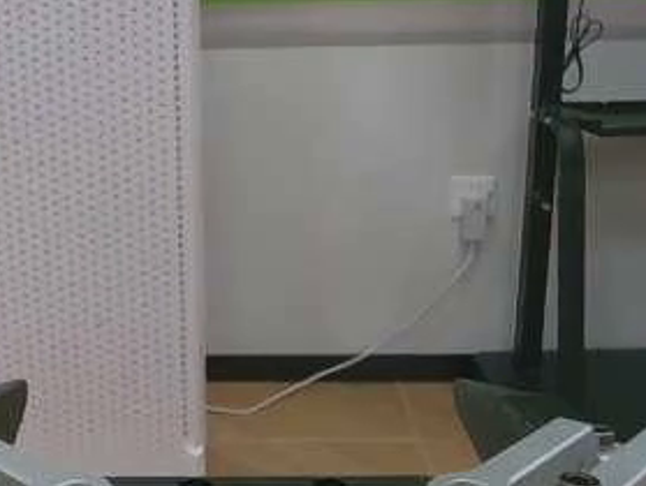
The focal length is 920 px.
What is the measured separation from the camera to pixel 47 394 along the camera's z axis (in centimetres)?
131.2

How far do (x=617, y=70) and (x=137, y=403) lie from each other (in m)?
1.092

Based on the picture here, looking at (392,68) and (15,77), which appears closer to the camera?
(15,77)

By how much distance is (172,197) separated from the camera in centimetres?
124.4

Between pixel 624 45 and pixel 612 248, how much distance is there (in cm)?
40.1

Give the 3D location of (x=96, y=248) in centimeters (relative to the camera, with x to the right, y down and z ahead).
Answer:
(-31.9, 0.9, 125.3)

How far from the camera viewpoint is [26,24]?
114.9 cm

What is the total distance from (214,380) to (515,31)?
90.9 cm

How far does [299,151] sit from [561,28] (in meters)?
0.518

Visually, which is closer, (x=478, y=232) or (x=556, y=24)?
(x=556, y=24)

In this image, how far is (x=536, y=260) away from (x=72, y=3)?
0.983 meters

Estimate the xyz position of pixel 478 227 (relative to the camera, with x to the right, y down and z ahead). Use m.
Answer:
(0.293, -0.031, 1.823)

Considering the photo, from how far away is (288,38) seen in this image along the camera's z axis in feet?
5.594

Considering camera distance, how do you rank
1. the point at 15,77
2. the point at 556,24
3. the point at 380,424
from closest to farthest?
the point at 15,77 < the point at 556,24 < the point at 380,424

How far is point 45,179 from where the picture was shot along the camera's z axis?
121.5 cm

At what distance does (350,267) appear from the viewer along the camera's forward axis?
6.099ft

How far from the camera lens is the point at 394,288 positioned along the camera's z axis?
1.880 meters

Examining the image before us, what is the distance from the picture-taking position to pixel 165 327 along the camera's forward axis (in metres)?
1.300

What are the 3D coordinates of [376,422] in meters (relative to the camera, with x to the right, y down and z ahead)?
(0.094, 0.337, 1.771)

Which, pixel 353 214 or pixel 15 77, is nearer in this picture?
pixel 15 77

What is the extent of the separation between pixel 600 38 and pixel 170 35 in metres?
0.931

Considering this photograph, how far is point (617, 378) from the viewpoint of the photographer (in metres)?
1.796

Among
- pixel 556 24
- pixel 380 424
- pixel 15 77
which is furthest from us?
pixel 380 424
